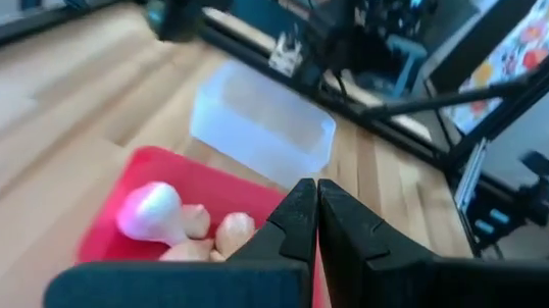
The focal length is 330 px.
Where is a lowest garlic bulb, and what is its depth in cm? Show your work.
Pixel: (236, 231)
Edge pixels: (217, 245), (250, 217)
Span in the image = √((250 − 217)² + (245 − 217)²) = 43 px
True span ≈ 4.1 cm
Distance from the camera = focal length × true span / span in the image = 330 × 4.1 / 43 = 31.5 cm
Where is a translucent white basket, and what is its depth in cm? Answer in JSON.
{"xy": [260, 136], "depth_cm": 40.6}
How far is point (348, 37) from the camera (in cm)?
59.1
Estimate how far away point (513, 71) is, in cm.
309.1
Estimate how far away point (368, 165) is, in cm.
59.1
